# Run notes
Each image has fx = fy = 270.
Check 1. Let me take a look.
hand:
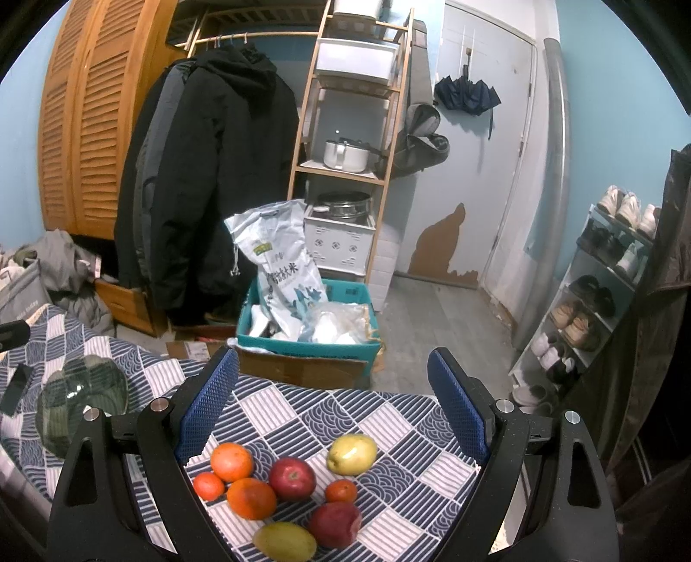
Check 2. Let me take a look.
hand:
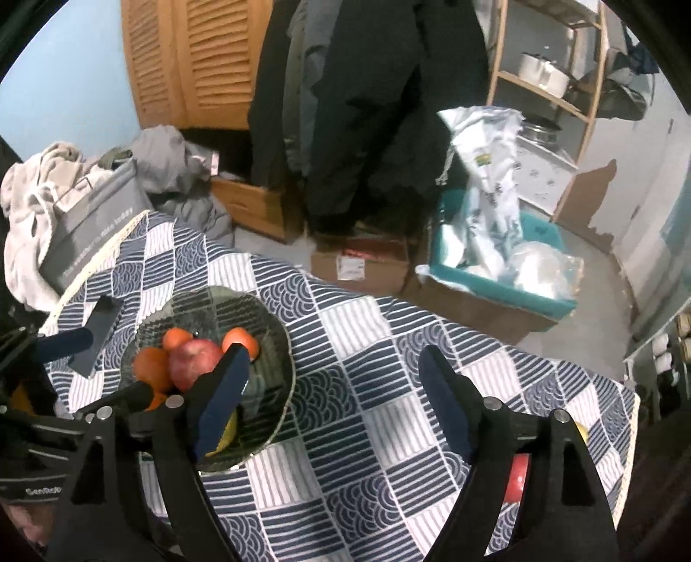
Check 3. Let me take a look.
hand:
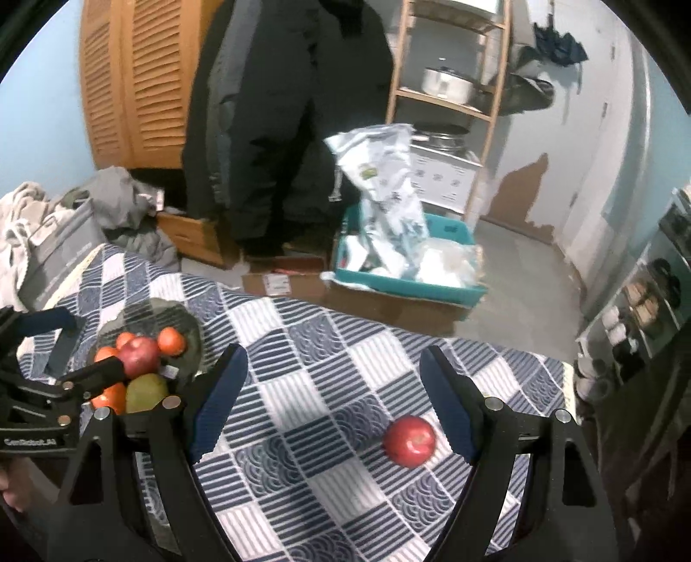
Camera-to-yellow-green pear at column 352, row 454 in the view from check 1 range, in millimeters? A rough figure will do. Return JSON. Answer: {"value_mm": 324}
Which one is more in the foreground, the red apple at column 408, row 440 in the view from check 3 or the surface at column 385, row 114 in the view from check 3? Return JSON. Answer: {"value": "red apple at column 408, row 440 in the view from check 3"}
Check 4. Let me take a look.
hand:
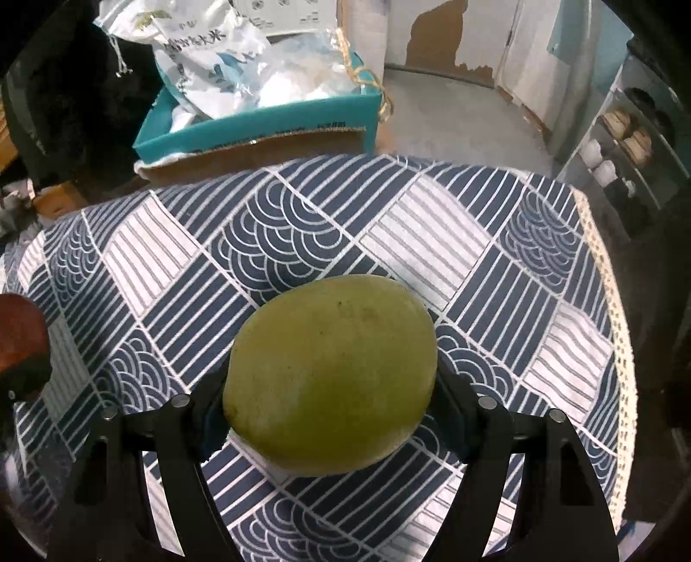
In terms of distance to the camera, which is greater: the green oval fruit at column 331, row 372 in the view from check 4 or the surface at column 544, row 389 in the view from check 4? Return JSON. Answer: {"value": "surface at column 544, row 389 in the view from check 4"}
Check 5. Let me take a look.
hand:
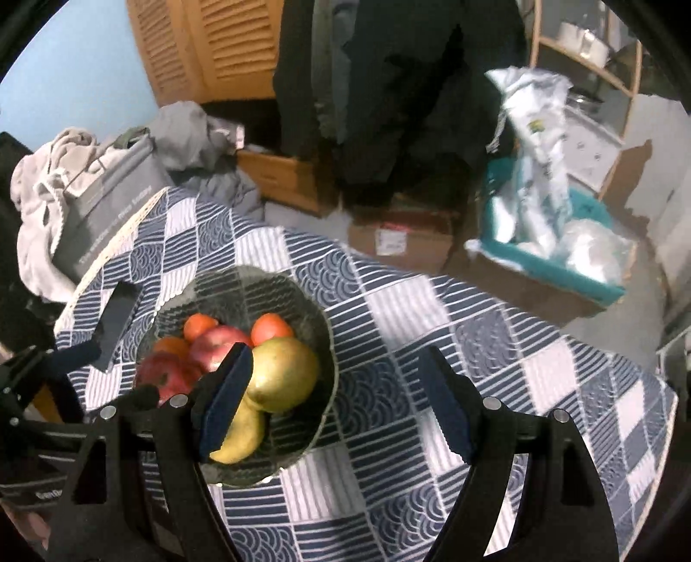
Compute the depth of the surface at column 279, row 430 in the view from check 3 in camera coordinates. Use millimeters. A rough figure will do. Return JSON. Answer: {"value_mm": 307}
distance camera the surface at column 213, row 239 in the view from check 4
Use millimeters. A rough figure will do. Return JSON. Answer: {"value_mm": 170}
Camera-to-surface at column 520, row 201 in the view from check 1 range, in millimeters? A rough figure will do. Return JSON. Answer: {"value_mm": 1388}
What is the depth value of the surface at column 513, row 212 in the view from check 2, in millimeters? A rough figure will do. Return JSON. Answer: {"value_mm": 509}
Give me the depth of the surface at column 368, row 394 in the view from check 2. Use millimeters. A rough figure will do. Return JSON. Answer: {"value_mm": 279}
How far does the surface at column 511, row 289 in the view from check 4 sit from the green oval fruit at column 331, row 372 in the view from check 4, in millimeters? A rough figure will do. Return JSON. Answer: {"value_mm": 155}
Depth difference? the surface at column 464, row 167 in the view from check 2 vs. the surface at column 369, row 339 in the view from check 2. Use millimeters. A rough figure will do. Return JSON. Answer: {"value_mm": 77}
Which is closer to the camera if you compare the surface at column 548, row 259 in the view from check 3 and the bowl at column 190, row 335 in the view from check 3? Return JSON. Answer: {"value": "bowl at column 190, row 335 in the view from check 3"}
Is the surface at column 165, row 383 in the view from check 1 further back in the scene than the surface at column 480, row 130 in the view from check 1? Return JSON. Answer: {"value": false}
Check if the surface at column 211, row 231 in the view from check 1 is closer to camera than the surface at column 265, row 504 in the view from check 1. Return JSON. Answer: {"value": false}
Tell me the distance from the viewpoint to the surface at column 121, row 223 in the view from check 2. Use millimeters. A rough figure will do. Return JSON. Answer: {"value_mm": 458}
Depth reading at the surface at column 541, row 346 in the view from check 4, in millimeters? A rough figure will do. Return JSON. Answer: {"value_mm": 141}
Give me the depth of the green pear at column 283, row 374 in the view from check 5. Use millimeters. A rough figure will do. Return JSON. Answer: {"value_mm": 208}
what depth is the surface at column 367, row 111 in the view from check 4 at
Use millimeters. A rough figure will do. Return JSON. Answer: {"value_mm": 301}
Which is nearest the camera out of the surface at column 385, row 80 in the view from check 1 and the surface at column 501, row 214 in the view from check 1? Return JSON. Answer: {"value": "surface at column 385, row 80 in the view from check 1"}
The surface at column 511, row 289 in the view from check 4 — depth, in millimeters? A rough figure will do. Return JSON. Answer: {"value_mm": 161}
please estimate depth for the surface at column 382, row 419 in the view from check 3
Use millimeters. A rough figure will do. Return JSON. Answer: {"value_mm": 339}
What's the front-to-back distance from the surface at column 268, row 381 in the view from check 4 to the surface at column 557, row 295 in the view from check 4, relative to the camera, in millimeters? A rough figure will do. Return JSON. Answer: {"value_mm": 75}
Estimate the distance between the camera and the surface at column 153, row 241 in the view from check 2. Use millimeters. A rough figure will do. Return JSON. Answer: {"value_mm": 447}
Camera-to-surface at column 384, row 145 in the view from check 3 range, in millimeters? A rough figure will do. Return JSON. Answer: {"value_mm": 548}
